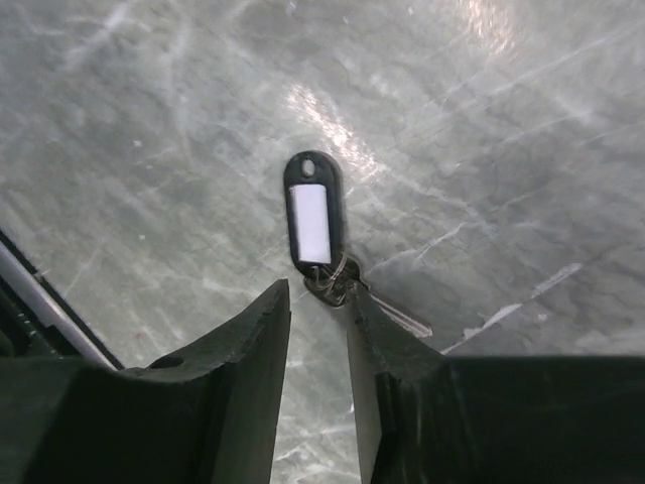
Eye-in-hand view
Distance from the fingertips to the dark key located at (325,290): 0.3 inches.
